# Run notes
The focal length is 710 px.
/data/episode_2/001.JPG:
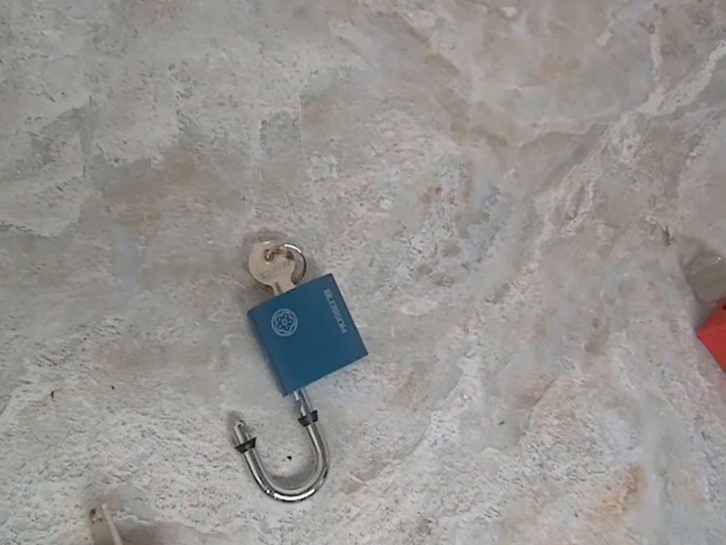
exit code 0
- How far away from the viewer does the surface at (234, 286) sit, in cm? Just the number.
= 28.3
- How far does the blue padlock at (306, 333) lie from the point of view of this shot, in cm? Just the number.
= 27.3
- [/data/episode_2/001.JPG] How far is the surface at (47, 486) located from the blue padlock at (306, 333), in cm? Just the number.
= 10.7
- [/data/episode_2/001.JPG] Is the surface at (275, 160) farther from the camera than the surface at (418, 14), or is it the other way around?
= surface at (418, 14)
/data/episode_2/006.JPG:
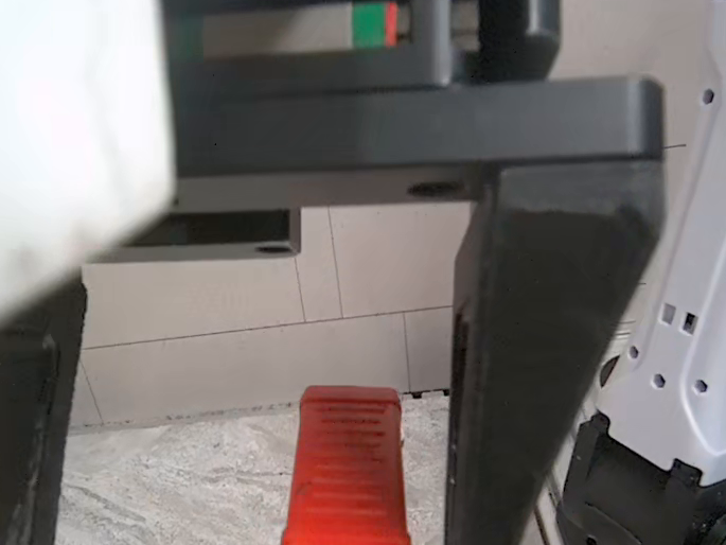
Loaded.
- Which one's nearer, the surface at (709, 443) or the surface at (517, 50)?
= surface at (517, 50)
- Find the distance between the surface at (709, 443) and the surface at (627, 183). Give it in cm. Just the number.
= 28.5
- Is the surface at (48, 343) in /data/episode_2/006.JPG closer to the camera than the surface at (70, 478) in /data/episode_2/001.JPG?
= Yes
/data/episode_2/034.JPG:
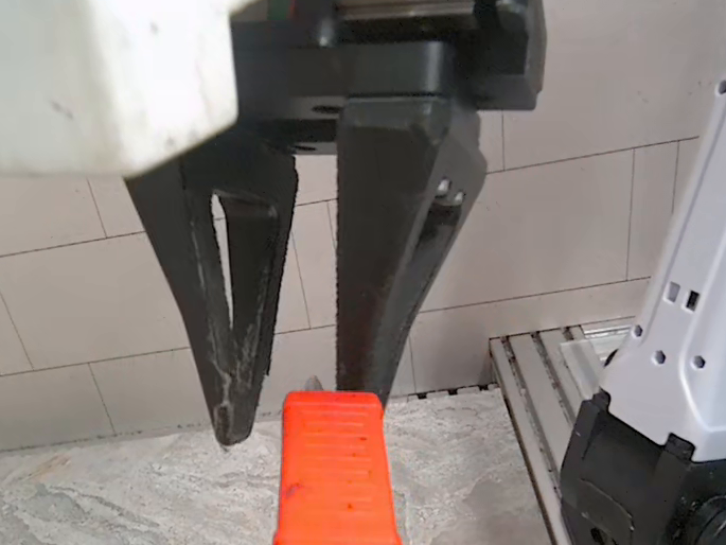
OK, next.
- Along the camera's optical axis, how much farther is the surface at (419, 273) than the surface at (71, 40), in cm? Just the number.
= 9.4
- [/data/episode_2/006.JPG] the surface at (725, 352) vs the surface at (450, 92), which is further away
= surface at (725, 352)
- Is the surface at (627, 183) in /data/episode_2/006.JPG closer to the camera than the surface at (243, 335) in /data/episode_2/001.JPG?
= Yes
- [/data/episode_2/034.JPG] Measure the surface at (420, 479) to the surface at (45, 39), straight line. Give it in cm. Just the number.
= 54.0
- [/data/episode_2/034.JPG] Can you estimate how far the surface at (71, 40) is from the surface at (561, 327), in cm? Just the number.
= 69.4
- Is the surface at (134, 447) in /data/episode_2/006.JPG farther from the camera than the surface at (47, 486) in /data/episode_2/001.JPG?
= Yes
